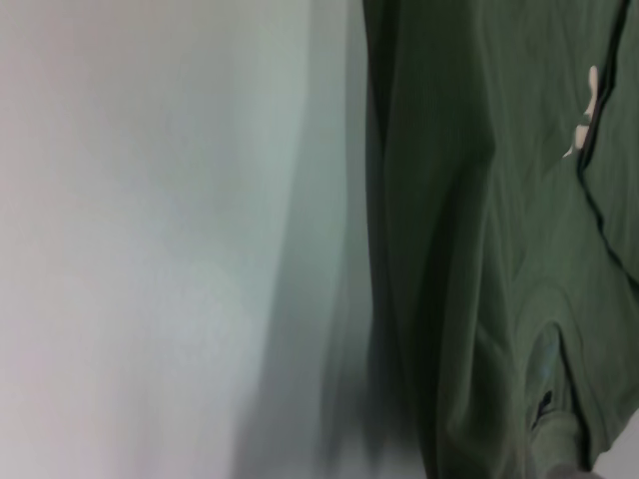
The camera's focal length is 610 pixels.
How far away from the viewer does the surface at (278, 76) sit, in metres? 0.160
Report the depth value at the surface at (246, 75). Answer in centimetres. 15.1
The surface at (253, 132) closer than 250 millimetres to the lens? yep
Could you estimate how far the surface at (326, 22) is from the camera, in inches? 6.8
